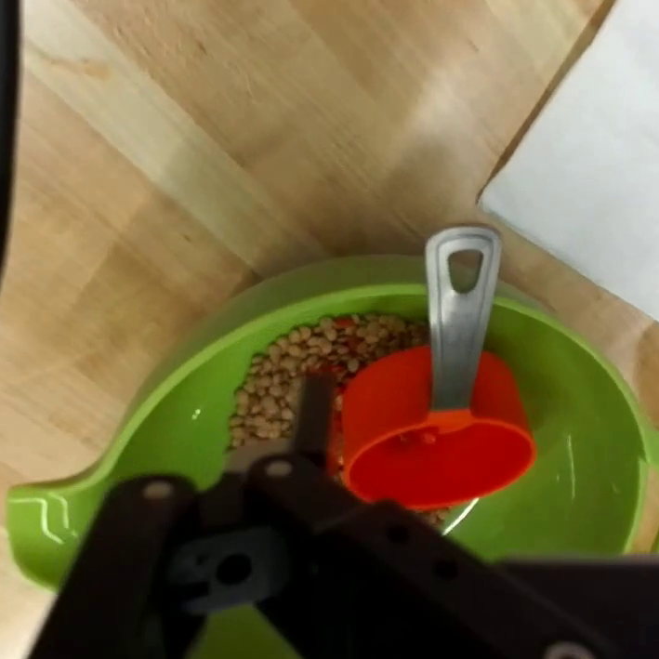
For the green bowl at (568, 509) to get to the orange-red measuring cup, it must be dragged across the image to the left.
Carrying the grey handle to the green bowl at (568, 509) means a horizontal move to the right in the frame.
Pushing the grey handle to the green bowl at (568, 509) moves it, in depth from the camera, farther
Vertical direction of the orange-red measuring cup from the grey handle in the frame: down
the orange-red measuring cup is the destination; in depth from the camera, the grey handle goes farther
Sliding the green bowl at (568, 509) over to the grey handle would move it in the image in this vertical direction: up.
